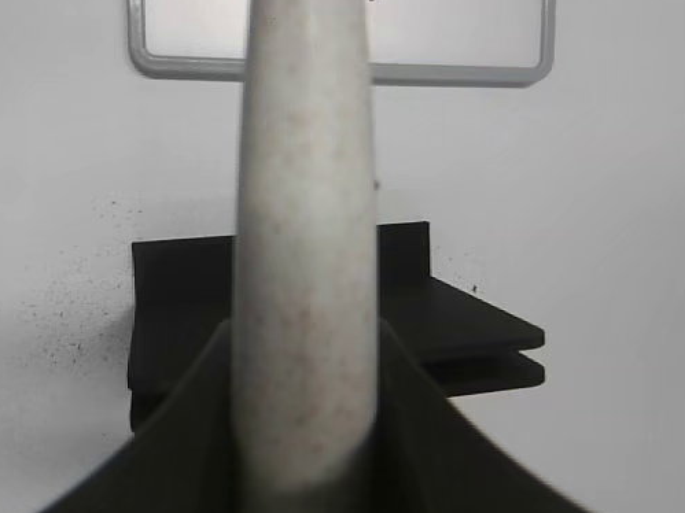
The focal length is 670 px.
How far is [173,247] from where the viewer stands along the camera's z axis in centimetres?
33.1

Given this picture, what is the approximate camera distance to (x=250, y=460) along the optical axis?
0.087 meters

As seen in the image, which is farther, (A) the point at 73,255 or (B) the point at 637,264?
(B) the point at 637,264

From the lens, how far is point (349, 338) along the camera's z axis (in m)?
0.086

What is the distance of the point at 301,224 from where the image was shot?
8.3 centimetres

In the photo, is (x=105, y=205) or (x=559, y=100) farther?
(x=559, y=100)

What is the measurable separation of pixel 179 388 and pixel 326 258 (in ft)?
0.095

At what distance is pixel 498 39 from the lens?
0.359 m

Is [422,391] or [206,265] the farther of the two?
[206,265]

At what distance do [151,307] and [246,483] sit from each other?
0.256 metres

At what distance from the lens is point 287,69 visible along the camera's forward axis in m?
0.083

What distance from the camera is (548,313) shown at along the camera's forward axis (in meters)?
0.398

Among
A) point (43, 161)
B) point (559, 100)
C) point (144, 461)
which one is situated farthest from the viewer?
point (559, 100)

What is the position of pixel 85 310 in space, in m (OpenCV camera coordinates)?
(-0.127, 0.027, 0.329)

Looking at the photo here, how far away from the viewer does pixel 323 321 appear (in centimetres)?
8.4

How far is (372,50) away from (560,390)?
0.225 metres

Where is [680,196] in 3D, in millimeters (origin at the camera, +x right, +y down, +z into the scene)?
(199, -36, 408)

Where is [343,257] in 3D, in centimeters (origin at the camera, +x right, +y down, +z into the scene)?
(0.0, 0.0, 8.5)

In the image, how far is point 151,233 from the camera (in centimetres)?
33.2

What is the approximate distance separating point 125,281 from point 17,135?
0.086 meters

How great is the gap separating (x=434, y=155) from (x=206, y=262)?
0.134m

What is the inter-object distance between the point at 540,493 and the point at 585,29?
0.358 meters

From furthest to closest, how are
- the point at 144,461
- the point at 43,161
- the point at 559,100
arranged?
the point at 559,100, the point at 43,161, the point at 144,461
